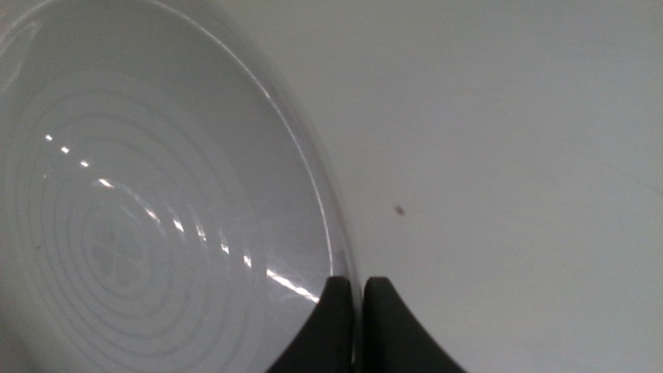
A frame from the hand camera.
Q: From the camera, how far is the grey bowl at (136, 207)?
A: The distance from the camera to the grey bowl at (136, 207) is 15.5 cm.
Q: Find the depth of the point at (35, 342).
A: Seen from the camera, the point at (35, 342) lies at a depth of 18.7 cm.
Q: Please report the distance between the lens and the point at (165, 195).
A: The range from the camera to the point at (165, 195) is 15.2 cm.
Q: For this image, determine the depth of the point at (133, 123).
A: The estimated depth of the point at (133, 123) from the camera is 14.9 cm.
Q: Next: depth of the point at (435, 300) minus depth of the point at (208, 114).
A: How much farther the point at (435, 300) is than the point at (208, 114) from the camera: 3.8 cm.
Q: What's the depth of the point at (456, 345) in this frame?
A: The z-distance from the camera to the point at (456, 345) is 18.9 cm.
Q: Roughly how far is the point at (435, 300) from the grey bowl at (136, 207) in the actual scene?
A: A straight line from the point at (435, 300) to the grey bowl at (136, 207) would be 11.9 cm long.
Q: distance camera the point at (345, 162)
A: The range from the camera to the point at (345, 162) is 19.0 cm.
